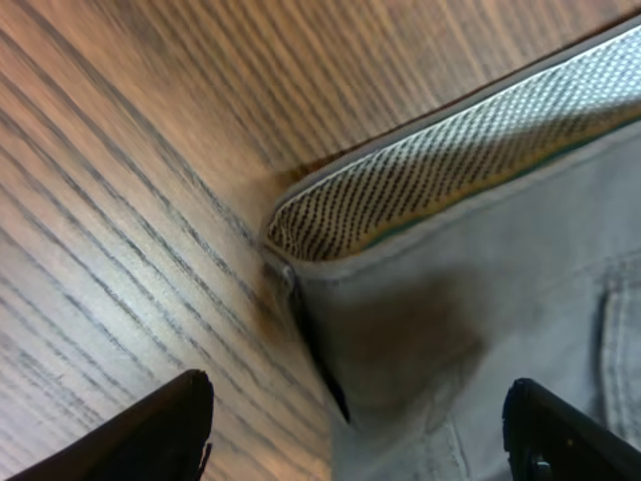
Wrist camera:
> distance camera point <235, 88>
0.102 m
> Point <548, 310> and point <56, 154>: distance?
0.127 m
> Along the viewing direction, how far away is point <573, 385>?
0.115 m
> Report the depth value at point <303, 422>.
0.127 m
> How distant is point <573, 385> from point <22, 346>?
0.150 m
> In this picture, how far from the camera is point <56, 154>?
0.107 m
